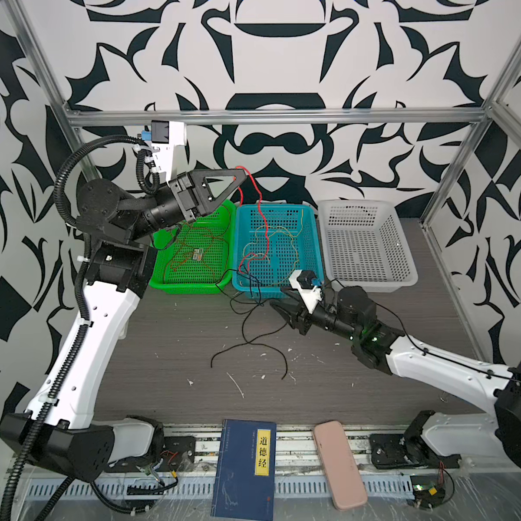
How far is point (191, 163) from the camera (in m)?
1.103
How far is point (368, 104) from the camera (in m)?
0.958
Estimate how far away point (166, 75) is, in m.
0.883
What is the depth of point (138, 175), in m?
0.455
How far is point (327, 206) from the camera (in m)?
1.165
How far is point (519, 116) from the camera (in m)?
0.855
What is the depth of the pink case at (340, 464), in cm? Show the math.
Edges: (324, 468), (356, 459)
Physical size ≈ 7.3 cm
Apparent size = √((356 − 324)² + (468 − 459)²) = 33 px
Focal length ≈ 330 px
Distance from the camera = focal length × physical size / apparent size = 330 × 7.3 / 33 = 73.0 cm
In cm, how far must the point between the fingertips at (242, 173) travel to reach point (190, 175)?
7.8
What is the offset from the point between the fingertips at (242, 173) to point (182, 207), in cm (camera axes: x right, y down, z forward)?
-8.1, 5.8, -4.1
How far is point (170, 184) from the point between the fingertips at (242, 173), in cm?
11.1
